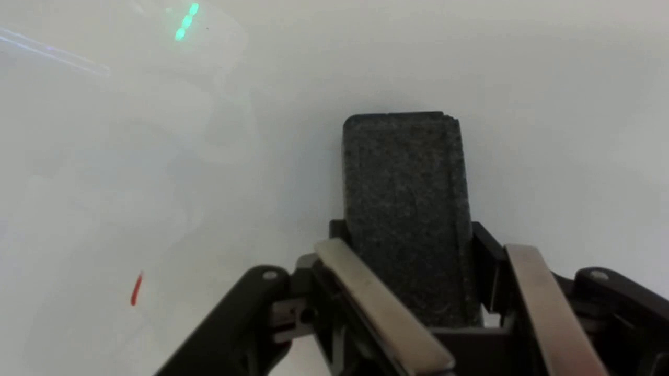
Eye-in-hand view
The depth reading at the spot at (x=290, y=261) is 19 cm.
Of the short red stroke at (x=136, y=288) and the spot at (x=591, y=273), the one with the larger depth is the short red stroke at (x=136, y=288).
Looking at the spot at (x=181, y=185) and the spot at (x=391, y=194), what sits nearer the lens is the spot at (x=391, y=194).
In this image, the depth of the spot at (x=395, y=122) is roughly 16 cm.
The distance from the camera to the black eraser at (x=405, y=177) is 15 cm.
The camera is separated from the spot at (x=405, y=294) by 14 cm.
